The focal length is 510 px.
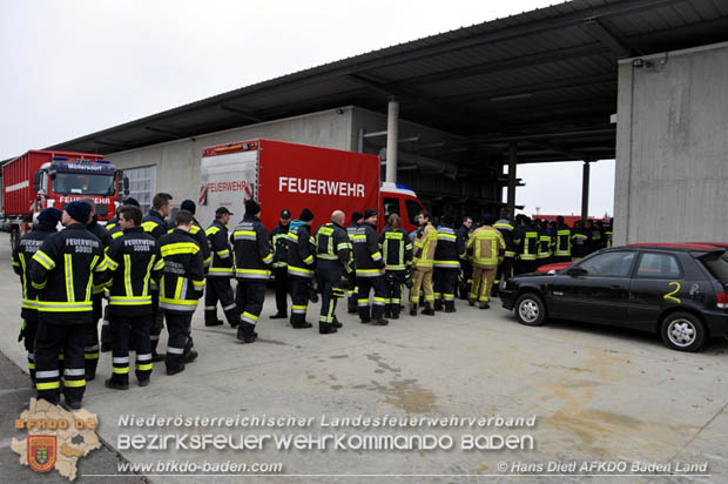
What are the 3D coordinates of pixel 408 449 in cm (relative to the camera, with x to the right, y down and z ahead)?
(32, 151, 370)

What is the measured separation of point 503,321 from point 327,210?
14.8 feet

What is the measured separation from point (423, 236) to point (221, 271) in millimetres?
3599

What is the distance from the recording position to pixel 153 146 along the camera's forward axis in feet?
89.0

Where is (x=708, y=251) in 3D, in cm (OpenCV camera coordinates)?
(465, 13, 685)

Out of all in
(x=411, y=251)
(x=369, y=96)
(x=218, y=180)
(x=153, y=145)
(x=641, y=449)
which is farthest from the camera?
(x=153, y=145)

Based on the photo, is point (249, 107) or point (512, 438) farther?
point (249, 107)

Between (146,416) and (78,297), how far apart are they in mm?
1167

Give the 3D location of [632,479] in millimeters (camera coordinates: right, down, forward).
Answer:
(1764, 1563, 3336)

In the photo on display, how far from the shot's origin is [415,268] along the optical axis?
9164mm

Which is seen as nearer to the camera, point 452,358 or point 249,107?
point 452,358

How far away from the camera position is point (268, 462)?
11.4 ft

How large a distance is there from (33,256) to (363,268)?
4.86 meters

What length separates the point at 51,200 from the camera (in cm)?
1426

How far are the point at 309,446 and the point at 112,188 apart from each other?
14.0m

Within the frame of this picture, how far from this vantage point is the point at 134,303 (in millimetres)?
4848

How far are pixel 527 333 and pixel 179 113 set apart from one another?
58.8 feet

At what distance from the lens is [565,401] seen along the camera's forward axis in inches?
189

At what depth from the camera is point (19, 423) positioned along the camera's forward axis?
3992 mm

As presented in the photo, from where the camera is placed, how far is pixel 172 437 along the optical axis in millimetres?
3797

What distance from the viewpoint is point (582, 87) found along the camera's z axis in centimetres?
1608

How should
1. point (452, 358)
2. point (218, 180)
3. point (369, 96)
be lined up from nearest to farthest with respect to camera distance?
point (452, 358)
point (218, 180)
point (369, 96)

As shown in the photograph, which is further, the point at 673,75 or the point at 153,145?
the point at 153,145
